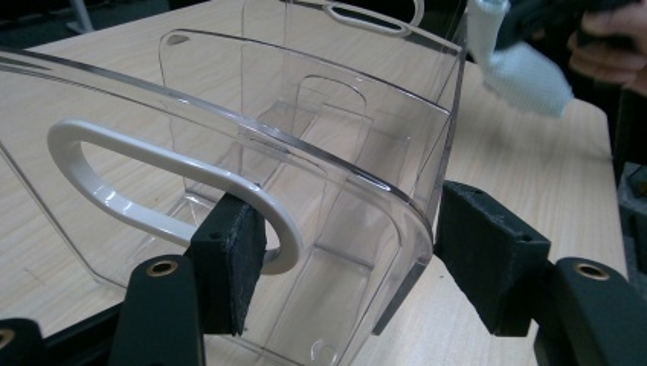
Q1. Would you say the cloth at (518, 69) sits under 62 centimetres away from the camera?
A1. yep

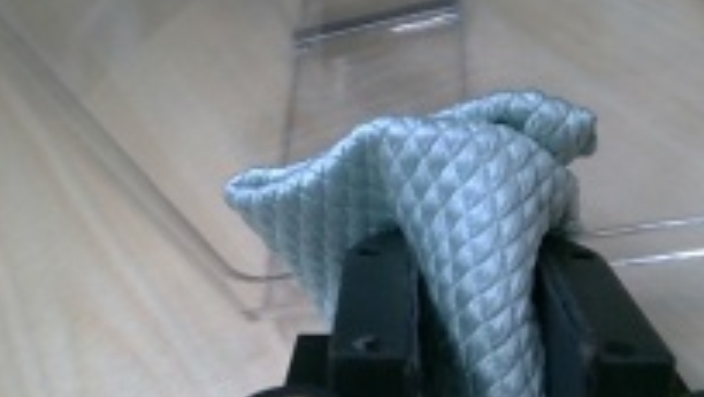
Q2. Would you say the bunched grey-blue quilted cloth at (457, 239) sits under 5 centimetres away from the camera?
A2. nope

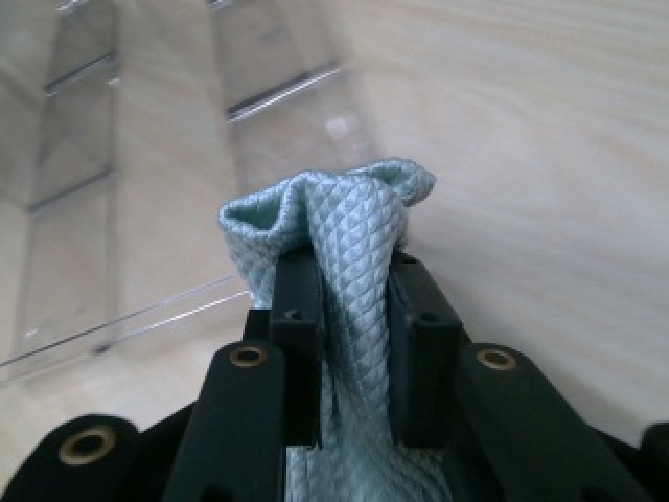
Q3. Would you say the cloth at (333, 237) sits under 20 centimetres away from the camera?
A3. yep

